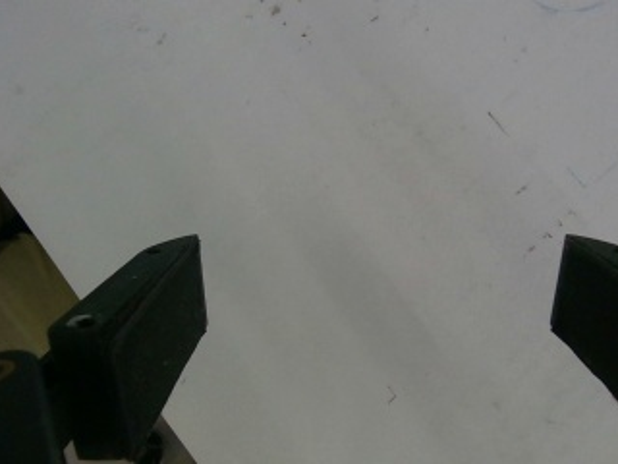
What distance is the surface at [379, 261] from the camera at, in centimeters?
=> About 22.1 centimeters.
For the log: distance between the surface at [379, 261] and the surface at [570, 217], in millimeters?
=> The distance is about 105 millimeters.
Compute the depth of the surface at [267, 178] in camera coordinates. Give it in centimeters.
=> It's 23.2 centimeters away.
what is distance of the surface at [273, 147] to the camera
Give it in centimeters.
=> 23.4 centimeters.
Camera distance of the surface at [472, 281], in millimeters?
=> Its depth is about 215 millimeters.
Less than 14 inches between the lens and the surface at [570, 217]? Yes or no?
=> Yes.
